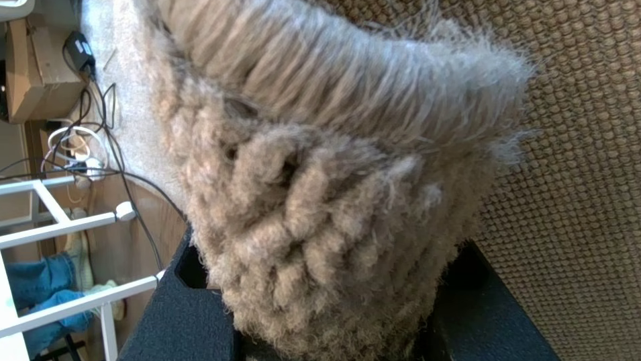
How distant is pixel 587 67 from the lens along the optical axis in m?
0.122

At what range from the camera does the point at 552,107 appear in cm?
12.9

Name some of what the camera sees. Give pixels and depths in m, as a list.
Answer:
- backing [620,132]: 0.126 m

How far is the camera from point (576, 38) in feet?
0.394

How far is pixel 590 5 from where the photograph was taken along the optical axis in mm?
118

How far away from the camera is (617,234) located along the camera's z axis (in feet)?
0.463

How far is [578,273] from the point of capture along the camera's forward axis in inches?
5.89

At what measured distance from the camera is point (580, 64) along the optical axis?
0.399 feet

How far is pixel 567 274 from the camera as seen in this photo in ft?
0.494
